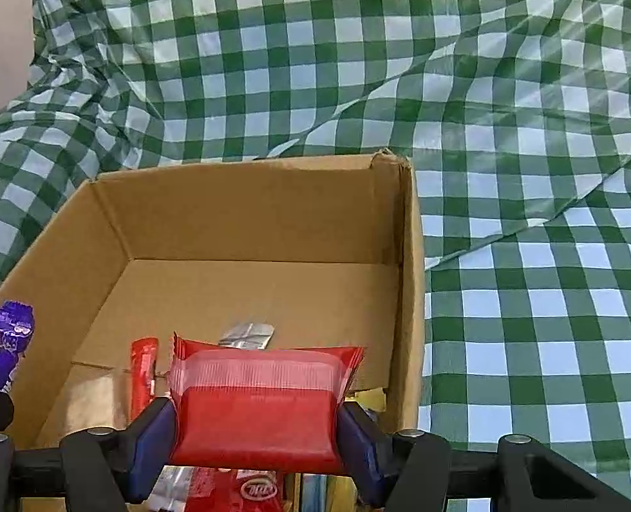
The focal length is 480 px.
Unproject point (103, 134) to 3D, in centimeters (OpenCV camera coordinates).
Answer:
(-26.8, -16.2, 56.6)

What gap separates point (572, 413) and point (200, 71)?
569mm

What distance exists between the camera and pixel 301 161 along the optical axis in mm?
366

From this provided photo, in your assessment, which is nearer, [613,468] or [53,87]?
[613,468]

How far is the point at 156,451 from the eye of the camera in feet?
0.33

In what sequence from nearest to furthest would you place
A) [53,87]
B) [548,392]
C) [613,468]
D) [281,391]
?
1. [281,391]
2. [613,468]
3. [548,392]
4. [53,87]

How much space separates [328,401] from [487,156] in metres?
0.44

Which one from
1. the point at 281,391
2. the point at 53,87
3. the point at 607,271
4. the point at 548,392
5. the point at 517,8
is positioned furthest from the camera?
the point at 53,87

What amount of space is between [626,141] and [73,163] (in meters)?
0.64

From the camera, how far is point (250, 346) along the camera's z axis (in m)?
0.35

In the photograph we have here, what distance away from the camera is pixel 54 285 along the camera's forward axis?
347 mm

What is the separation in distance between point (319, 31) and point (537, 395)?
0.47 meters

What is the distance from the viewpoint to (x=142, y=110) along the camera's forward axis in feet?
1.96

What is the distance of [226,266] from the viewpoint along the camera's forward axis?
43.2 centimetres

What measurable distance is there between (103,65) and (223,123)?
19.7 centimetres

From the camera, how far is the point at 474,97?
497mm

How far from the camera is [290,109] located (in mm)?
580

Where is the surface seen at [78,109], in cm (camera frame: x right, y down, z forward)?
(-29.9, -19.7, 55.0)

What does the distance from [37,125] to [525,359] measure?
575 millimetres

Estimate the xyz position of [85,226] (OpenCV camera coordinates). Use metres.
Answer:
(-0.199, -0.029, 0.388)

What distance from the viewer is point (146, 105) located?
605mm

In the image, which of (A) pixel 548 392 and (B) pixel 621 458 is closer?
(B) pixel 621 458
